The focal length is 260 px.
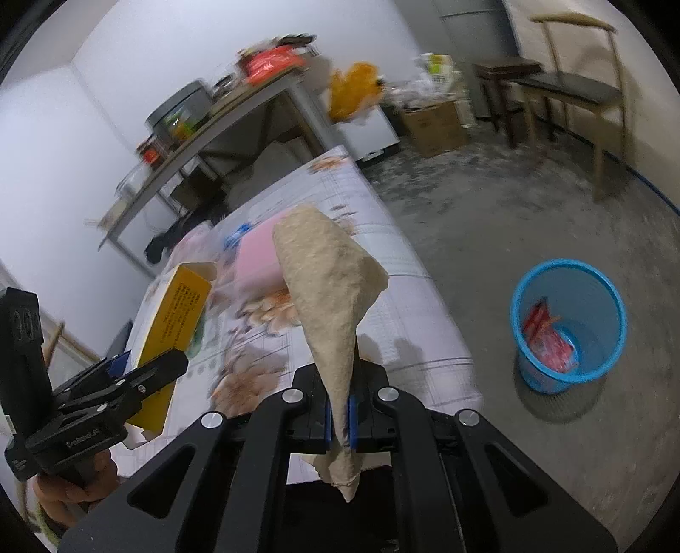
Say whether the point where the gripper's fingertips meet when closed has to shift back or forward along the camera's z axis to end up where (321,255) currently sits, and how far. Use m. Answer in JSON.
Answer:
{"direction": "back", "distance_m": 0.022}

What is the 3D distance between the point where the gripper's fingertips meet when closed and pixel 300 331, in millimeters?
120

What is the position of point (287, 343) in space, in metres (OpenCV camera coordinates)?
(-0.046, 0.059, 0.241)

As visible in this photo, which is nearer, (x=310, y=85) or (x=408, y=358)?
(x=408, y=358)

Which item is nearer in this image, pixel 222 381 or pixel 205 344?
pixel 222 381

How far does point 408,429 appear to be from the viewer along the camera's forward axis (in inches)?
2.39

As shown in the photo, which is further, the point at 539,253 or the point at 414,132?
the point at 414,132

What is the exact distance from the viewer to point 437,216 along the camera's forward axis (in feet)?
3.183

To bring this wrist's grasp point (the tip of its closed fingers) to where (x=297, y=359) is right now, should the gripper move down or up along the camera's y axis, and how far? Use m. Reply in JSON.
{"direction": "down", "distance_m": 0.032}

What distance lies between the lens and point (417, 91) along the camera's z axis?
108.3 cm

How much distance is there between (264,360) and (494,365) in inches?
22.11

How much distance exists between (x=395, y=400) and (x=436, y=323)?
0.151 m

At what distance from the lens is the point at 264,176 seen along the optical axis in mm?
1282

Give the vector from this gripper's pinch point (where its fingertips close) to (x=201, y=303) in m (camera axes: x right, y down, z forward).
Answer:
(-0.095, -0.021, 0.035)

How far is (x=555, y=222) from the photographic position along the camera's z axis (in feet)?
2.150

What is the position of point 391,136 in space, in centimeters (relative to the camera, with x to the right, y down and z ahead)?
(33.7, -89.9, 143.0)

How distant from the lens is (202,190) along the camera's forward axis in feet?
5.333

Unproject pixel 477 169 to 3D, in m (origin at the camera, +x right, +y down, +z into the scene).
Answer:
(0.663, -0.527, 1.031)

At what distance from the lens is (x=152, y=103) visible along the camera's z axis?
1397 mm

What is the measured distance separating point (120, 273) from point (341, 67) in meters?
2.136

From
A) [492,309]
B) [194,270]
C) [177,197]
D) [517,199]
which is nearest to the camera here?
[194,270]

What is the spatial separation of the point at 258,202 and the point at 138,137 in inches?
85.54

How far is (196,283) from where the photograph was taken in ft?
0.533

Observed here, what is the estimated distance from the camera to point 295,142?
1273mm

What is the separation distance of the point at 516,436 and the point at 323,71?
2.234 m

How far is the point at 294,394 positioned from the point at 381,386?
0.030m

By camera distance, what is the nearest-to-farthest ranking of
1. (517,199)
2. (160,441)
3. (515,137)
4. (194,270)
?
(194,270) → (160,441) → (517,199) → (515,137)
